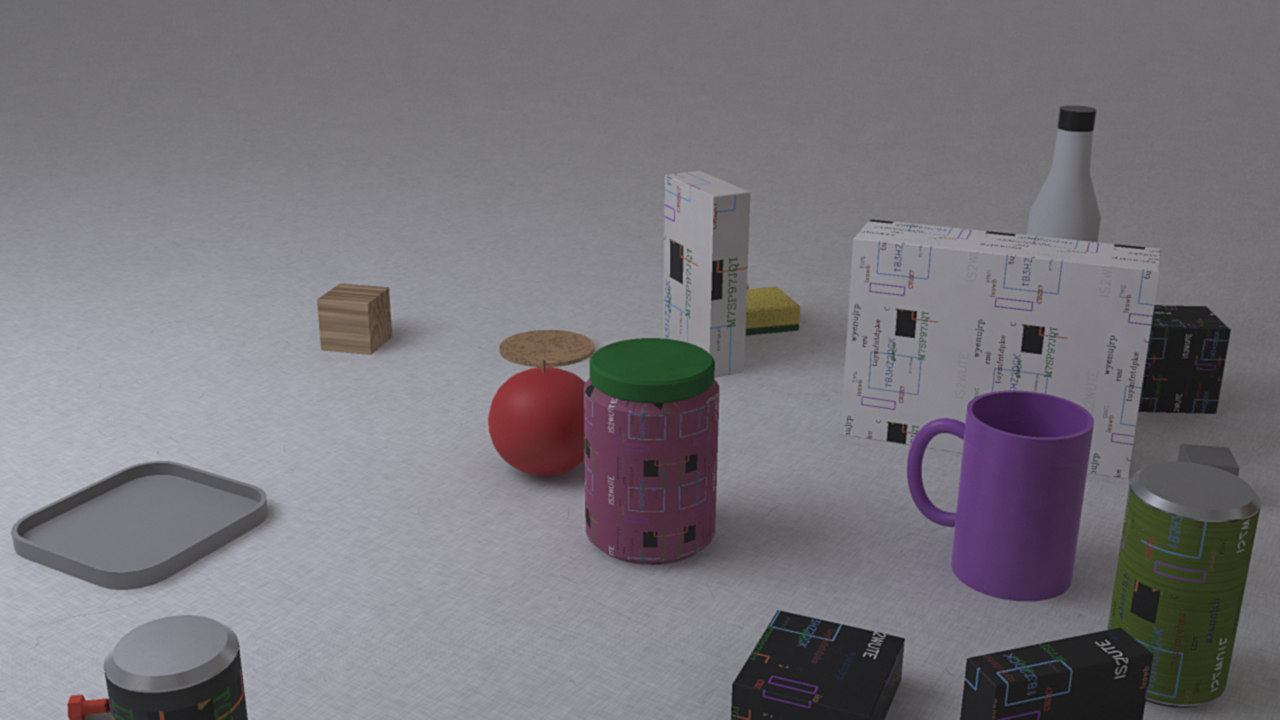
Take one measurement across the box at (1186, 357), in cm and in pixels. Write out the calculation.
Real size ≈ 9.0 cm
Endpoints: (1178, 412), (1194, 306)
Size in pixels = √((1194 - 1178)² + (412 - 306)²) = 107 px
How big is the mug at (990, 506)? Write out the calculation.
Real size ≈ 12.9 cm
Endpoints: (979, 591), (1007, 391)
Size in pixels = √((1007 - 979)² + (591 - 391)²) = 202 px
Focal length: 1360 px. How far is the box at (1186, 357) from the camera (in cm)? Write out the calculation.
Distance from the camera = focal length · real size / size in pixels = 1360 · 9.0 / 107 = 114.4 cm
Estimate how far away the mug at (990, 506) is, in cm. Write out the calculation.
Distance from the camera = focal length · real size / size in pixels = 1360 · 12.9 / 202 = 86.9 cm
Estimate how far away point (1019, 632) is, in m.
0.815
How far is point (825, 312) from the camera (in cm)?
135.8
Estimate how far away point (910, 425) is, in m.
1.057
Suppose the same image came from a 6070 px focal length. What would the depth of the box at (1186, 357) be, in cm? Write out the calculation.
Distance from the camera = focal length · real size / size in pixels = 6070 · 9.0 / 107 = 510.6 cm
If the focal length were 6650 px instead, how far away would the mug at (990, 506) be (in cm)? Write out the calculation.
Distance from the camera = focal length · real size / size in pixels = 6650 · 12.9 / 202 = 424.7 cm
